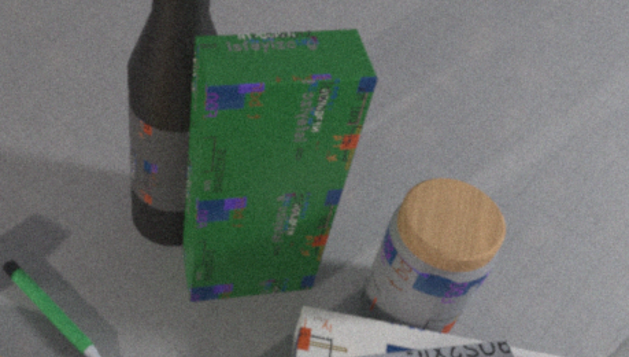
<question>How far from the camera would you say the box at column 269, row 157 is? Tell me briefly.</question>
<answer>That's 40.8 cm.</answer>
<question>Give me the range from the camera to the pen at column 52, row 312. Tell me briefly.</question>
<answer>46.8 cm.</answer>
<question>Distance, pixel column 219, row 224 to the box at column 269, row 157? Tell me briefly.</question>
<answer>~6.0 cm</answer>
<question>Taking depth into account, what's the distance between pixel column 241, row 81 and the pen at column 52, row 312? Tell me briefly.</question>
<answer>About 21.3 cm, straight-line.</answer>
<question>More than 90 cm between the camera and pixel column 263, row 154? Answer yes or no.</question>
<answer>no</answer>
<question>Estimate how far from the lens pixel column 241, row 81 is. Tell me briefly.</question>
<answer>I'd say 36.5 cm.</answer>
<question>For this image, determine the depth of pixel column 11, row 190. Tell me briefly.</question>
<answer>Close to 53.7 cm.</answer>
